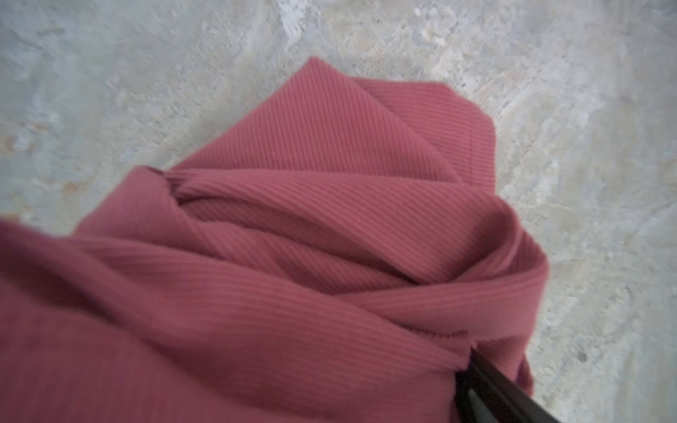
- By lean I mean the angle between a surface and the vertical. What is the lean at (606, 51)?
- 90°.
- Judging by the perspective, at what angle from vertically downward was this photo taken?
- 6°.
